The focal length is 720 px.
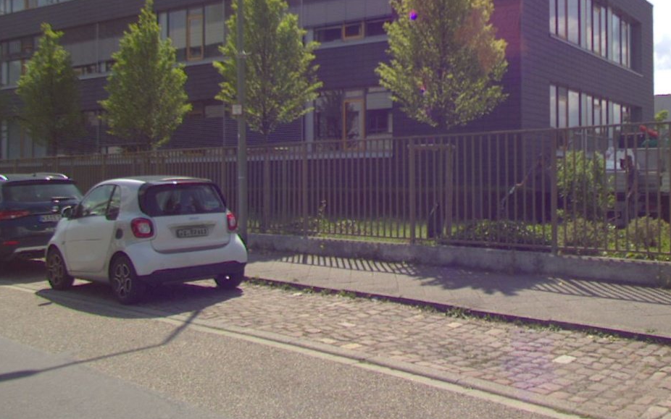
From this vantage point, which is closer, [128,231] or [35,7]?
[128,231]

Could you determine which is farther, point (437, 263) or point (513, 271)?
point (437, 263)

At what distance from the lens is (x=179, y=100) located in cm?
1941

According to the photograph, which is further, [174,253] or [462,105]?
[462,105]

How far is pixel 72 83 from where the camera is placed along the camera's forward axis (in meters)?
23.3

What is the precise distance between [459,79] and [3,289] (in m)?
7.59

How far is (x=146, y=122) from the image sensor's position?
19.3 meters

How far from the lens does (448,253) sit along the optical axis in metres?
10.5

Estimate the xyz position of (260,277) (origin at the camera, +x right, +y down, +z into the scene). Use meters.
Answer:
(-1.06, 0.95, 10.84)

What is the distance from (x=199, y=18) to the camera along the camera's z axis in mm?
29807

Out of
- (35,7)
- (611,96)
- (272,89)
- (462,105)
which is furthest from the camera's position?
(35,7)

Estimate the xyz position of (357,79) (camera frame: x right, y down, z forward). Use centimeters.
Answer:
(79, -430, 2458)

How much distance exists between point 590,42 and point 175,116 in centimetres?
1606

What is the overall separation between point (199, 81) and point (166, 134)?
397 inches

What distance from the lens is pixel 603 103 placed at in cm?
2798

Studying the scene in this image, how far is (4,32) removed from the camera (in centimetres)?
3800

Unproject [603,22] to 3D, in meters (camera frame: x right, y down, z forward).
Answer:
(10.83, -7.39, 27.87)

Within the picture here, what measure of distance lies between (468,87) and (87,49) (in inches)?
1035

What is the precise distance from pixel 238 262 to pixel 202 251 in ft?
1.67

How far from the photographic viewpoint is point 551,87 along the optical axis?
23174 millimetres

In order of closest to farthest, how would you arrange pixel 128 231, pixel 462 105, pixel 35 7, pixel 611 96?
pixel 128 231 < pixel 462 105 < pixel 611 96 < pixel 35 7

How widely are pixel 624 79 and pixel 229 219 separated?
24378 mm

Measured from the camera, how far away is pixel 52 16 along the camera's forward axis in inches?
1400
